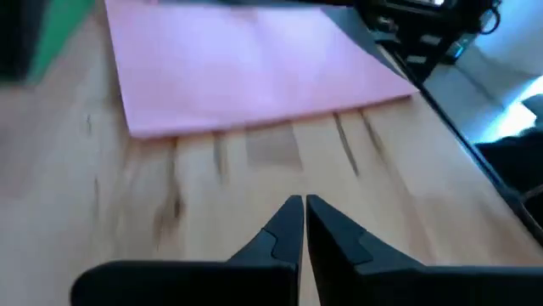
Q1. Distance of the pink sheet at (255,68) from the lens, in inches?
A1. Its depth is about 11.7 in.

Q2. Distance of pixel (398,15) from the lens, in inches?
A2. The camera is 19.4 in from pixel (398,15).

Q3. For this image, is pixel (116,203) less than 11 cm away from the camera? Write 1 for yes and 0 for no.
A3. 0

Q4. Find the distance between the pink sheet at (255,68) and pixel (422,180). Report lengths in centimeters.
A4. I'd say 19.8 cm.

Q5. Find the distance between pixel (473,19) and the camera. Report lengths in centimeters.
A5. Pixel (473,19) sits about 52.4 cm away.

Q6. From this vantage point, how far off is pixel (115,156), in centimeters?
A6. Depth: 19.2 cm.

